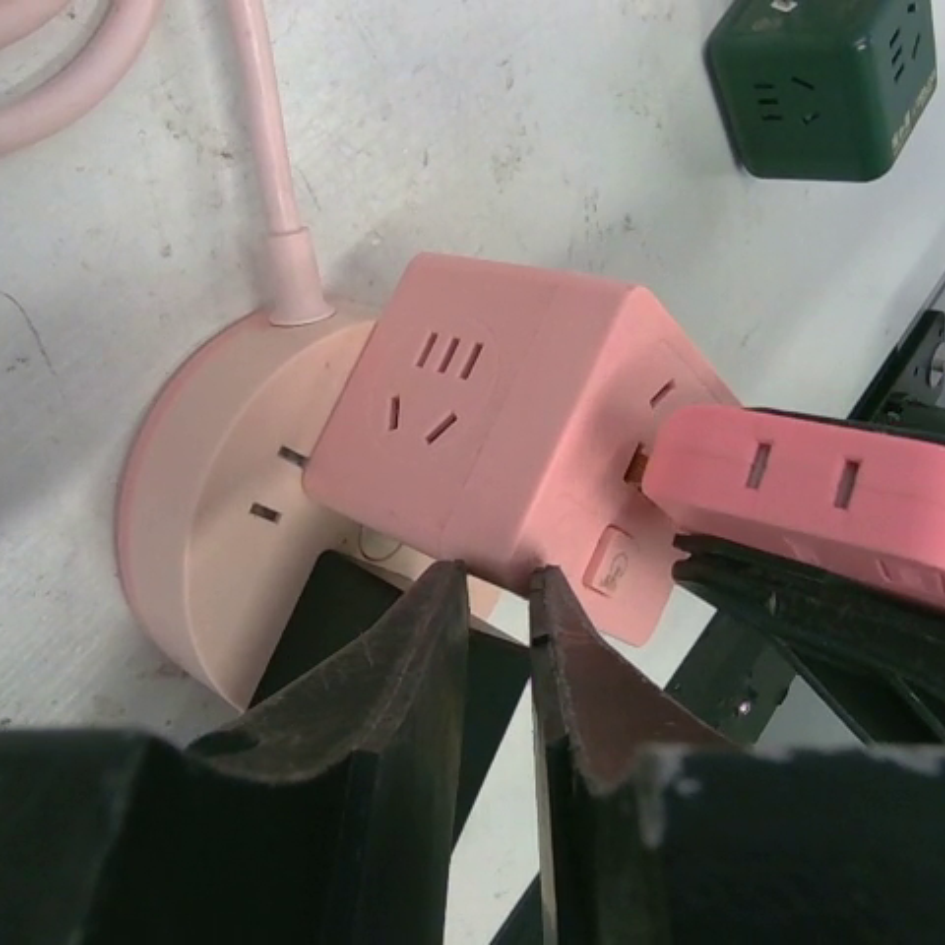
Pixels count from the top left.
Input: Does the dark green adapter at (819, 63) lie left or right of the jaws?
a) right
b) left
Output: a)
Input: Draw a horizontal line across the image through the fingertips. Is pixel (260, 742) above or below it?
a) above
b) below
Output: b)
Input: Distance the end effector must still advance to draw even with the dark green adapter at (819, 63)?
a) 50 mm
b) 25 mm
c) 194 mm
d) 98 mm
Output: c)
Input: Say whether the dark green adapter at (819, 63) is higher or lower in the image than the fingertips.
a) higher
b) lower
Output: a)
